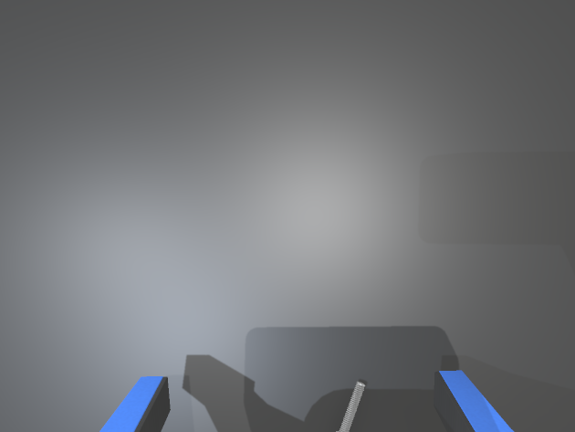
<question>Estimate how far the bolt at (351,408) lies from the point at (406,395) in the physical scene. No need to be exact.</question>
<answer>around 2 cm</answer>
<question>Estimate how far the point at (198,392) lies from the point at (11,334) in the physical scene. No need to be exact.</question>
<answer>around 7 cm</answer>
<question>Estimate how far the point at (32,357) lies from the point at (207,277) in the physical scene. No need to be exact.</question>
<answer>around 7 cm</answer>
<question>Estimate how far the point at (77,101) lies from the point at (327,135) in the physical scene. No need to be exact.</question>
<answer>around 10 cm</answer>
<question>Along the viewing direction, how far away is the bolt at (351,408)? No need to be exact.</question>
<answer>around 14 cm</answer>
